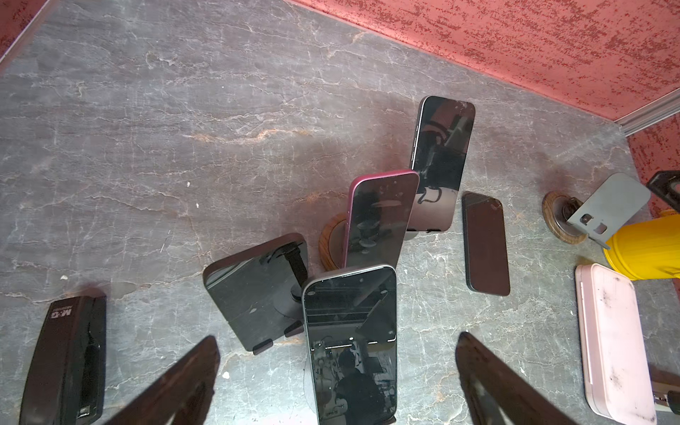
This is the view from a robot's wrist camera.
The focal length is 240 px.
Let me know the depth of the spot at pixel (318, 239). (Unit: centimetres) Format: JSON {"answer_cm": 32.0}
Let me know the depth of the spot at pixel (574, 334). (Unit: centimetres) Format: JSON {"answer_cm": 37.2}
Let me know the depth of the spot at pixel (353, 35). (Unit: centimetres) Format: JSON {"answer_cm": 45.4}
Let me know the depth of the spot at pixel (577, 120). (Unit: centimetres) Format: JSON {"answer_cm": 54.8}
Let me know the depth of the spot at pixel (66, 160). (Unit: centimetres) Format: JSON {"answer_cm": 27.6}
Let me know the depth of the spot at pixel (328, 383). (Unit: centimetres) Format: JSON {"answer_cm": 18.5}
